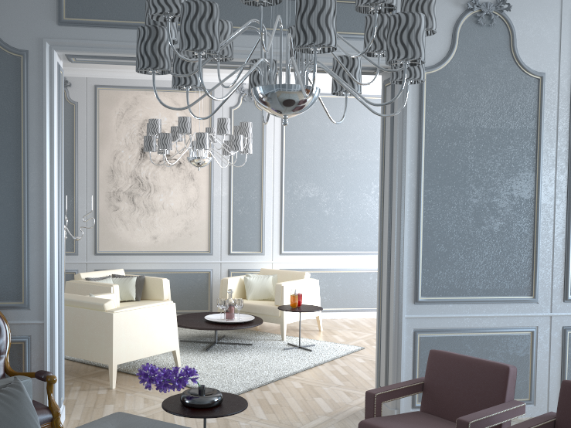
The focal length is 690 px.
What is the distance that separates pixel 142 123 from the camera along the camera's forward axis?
24.5 ft

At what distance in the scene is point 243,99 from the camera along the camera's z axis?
7669mm

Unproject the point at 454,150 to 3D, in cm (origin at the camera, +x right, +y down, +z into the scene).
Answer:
(104, -39, 428)

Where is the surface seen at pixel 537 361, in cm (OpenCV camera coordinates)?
(160, 95, 442)

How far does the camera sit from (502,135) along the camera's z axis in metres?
4.34

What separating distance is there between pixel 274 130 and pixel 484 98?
3.70m

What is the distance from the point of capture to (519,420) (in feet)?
14.3

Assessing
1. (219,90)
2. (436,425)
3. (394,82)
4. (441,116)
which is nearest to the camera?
(394,82)

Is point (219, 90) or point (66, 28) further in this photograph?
point (219, 90)

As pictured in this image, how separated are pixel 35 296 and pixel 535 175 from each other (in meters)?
3.12

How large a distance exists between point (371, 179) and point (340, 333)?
191 centimetres

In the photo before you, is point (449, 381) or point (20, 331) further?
point (20, 331)

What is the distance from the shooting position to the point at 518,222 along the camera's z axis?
437cm

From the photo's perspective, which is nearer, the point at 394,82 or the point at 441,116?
the point at 394,82

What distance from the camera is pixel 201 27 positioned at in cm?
192

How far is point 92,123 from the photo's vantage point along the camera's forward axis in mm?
7349

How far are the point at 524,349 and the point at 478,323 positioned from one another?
36cm

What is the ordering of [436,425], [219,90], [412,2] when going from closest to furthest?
1. [412,2]
2. [436,425]
3. [219,90]

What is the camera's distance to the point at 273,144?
775cm

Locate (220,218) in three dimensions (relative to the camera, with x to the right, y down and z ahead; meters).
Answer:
(-0.73, 0.05, 7.65)

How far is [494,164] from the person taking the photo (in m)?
4.33

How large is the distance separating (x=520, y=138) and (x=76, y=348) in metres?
3.45

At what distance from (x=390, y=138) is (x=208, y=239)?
3737 millimetres
